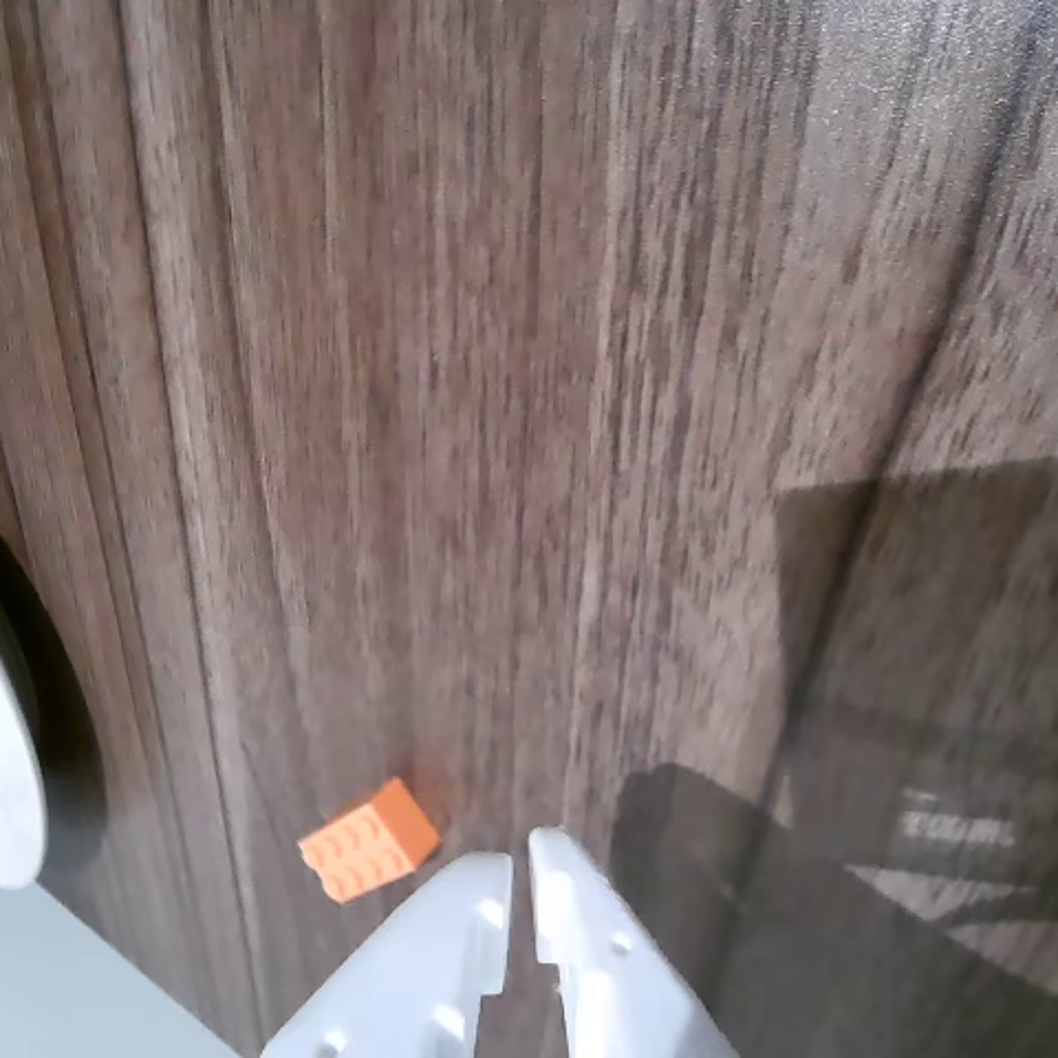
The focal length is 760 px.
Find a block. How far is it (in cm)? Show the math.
Position in the image: (369, 838)
Opposite edges: (348, 811), (394, 881)
Size in pixels = sqrt((394 - 348)**2 + (881 - 811)**2) = 84 px
Actual size ~ 1.9 cm
Depth = focal length * actual size / size in pixels = 760 * 1.9 / 84 = 17.2 cm
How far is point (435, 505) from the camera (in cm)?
14.5
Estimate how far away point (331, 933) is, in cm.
22.4
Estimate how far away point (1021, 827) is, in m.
0.10
